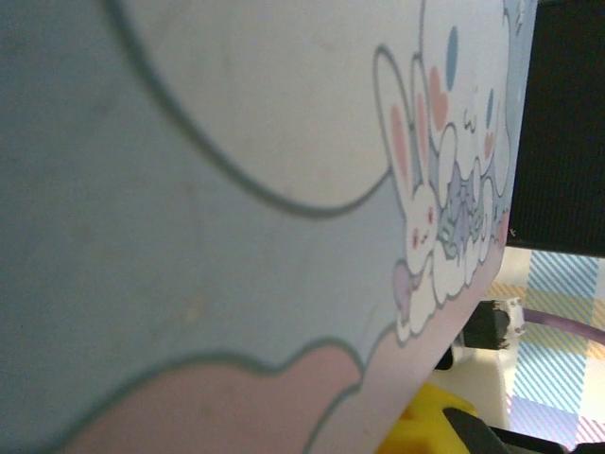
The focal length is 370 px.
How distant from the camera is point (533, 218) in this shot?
0.438 meters

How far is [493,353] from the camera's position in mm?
187

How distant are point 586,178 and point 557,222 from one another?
0.056m

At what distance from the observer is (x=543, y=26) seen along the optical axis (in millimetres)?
434

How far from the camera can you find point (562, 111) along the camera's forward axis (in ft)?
1.382

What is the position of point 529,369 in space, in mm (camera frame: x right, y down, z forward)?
(373, 226, 588)

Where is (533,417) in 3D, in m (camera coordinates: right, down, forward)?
(0.374, 0.299, 0.581)

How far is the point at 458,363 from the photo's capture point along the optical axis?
0.603 ft

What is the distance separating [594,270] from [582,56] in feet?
1.063

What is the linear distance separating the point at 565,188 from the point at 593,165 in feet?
0.114

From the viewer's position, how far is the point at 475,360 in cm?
18.4

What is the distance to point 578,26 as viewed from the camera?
41.4 centimetres

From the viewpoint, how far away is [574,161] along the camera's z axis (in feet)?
1.362

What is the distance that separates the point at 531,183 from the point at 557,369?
325 mm

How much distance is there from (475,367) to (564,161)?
0.354 m

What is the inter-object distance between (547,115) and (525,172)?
0.069 metres

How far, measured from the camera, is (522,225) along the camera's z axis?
1.461 ft

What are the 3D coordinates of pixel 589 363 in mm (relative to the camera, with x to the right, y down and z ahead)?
(436, 202, 548)
